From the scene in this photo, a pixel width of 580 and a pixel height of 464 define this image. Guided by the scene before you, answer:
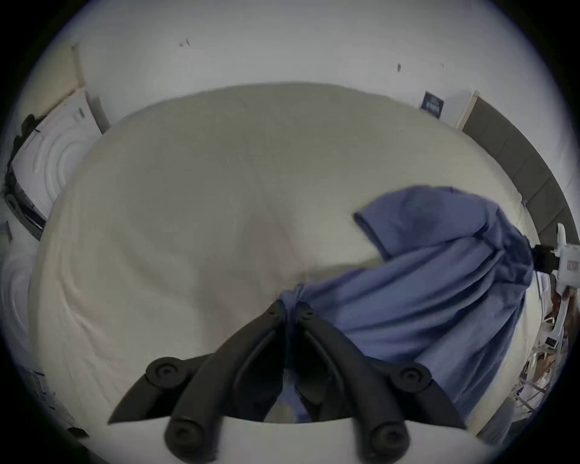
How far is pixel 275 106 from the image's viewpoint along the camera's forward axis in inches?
13.06

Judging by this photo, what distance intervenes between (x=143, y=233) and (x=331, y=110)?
0.445 metres

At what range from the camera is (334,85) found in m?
0.557

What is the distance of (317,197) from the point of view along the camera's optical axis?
7.26 inches

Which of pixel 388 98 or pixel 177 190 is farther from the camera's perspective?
pixel 388 98

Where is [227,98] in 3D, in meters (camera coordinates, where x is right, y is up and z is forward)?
(-0.192, 0.411, 0.395)

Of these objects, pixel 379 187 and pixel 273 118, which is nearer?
pixel 379 187

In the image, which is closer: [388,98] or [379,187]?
[379,187]

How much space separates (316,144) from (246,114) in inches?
7.47

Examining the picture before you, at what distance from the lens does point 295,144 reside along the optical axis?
237 mm

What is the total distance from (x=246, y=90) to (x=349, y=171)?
1.759ft

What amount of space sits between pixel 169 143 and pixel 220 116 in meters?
0.131

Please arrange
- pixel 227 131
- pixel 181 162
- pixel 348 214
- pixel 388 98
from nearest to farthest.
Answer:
1. pixel 348 214
2. pixel 181 162
3. pixel 227 131
4. pixel 388 98

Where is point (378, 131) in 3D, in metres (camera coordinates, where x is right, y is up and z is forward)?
(0.189, 0.216, 0.294)

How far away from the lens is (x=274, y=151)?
0.739ft

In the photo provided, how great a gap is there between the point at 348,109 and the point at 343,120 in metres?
0.104

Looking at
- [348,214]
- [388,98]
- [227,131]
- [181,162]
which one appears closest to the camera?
[348,214]

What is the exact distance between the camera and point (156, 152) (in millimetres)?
236

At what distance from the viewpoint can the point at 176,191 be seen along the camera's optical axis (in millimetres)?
185

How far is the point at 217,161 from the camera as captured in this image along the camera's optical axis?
21.2 centimetres

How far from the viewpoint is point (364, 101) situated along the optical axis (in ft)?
1.438

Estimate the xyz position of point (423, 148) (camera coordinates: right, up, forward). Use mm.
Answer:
(307, 195, 287)

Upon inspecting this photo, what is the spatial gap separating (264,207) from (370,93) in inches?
31.57
